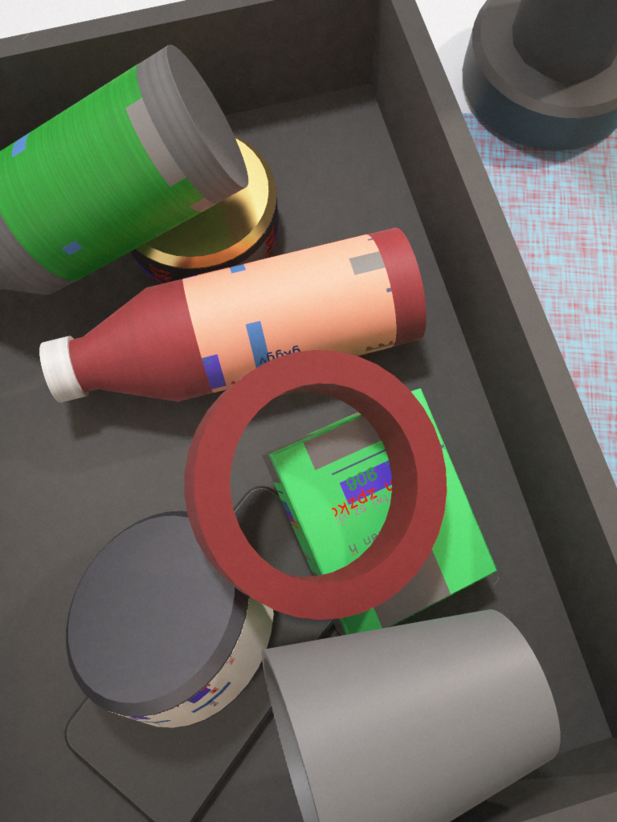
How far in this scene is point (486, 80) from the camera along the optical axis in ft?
1.289

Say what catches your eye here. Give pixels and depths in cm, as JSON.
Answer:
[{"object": "bottle", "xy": [247, 321], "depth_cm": 31.7}]

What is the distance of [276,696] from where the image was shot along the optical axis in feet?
0.910

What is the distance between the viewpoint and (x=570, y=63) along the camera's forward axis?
14.76 inches

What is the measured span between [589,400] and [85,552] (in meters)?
0.267

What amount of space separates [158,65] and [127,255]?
0.126 meters

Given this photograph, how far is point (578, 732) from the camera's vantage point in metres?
0.316

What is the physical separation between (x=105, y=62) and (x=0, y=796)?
35.4 cm

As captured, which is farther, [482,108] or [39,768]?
[482,108]

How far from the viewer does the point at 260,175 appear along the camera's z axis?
36.4 cm

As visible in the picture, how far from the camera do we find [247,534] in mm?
334

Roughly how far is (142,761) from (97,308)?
225 millimetres

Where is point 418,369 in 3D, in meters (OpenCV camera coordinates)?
(0.058, -0.022, 0.369)

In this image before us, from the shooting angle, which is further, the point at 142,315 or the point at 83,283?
the point at 83,283

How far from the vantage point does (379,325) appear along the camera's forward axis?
0.328 meters

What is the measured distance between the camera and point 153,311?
1.037 feet

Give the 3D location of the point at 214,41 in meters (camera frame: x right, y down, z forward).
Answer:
(-0.049, -0.193, 0.365)

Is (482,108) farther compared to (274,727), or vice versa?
(482,108)
